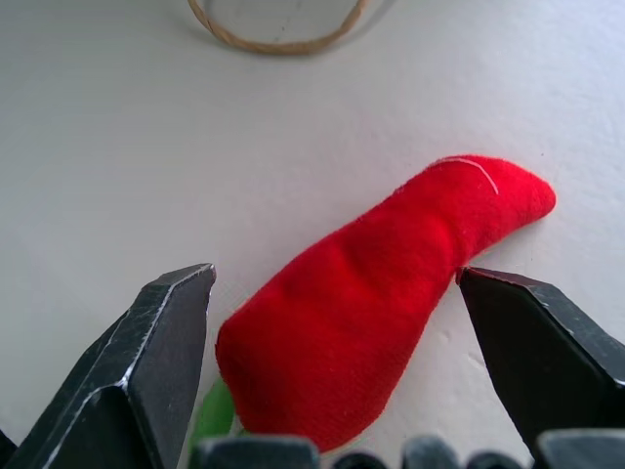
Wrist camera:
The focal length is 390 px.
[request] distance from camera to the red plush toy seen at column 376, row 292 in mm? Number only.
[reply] 102
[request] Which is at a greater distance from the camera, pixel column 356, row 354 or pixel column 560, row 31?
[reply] pixel column 560, row 31
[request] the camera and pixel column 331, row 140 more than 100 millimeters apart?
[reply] Yep
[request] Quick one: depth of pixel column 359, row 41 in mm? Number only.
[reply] 174
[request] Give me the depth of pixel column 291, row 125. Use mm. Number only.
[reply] 166
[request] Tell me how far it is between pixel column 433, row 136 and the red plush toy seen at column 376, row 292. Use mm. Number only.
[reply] 84
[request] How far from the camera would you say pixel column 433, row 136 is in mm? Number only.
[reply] 156
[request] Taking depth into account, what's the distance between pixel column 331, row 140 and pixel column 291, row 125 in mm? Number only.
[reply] 19
